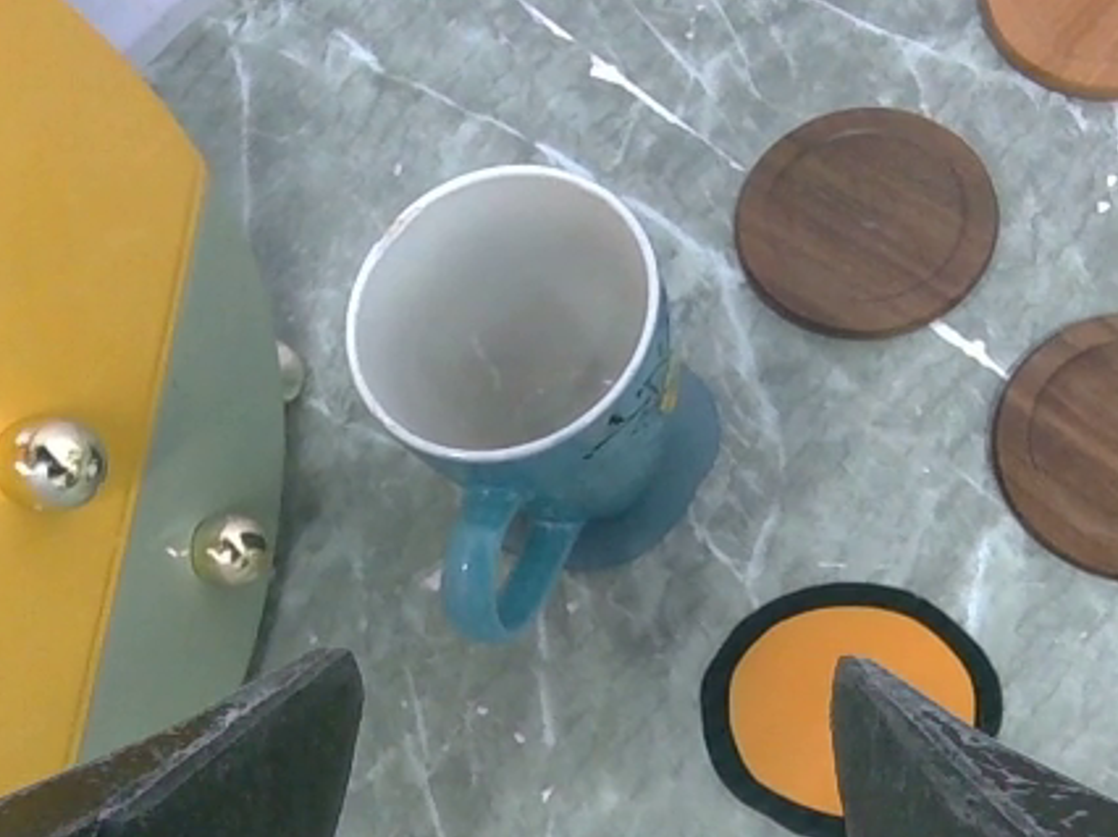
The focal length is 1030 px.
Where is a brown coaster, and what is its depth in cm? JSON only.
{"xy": [864, 219], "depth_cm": 35.8}
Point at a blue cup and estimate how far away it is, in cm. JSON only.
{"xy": [510, 324], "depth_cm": 31.6}
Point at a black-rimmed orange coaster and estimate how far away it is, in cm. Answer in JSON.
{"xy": [767, 696], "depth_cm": 32.7}
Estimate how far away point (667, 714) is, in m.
0.333
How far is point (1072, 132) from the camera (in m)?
0.359
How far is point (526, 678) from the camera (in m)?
0.344
